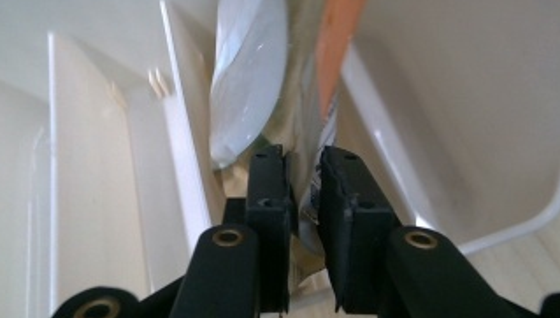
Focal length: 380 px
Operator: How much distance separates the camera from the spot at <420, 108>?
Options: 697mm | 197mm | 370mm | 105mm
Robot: 197mm
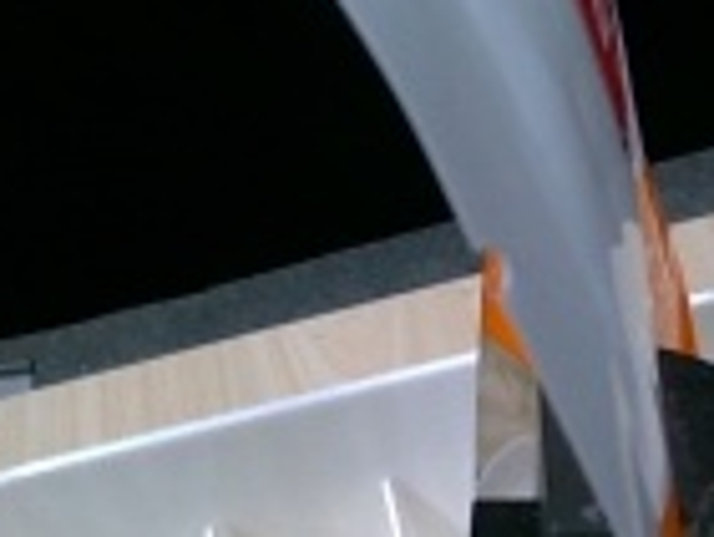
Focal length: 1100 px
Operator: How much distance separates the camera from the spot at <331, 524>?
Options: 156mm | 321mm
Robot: 321mm
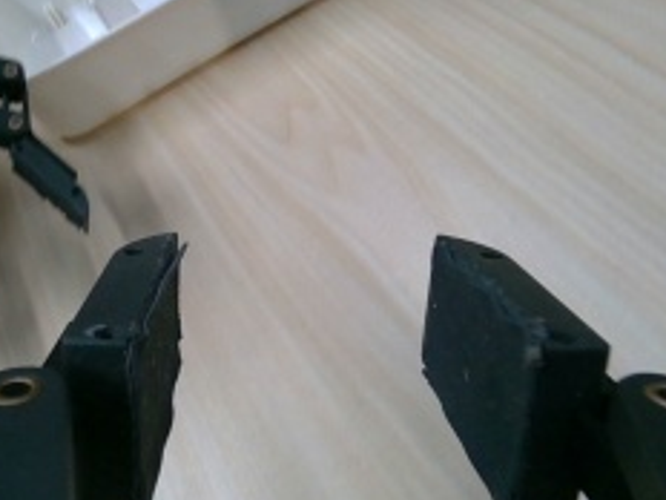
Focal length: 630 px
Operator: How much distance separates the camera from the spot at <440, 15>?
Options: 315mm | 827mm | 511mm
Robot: 315mm
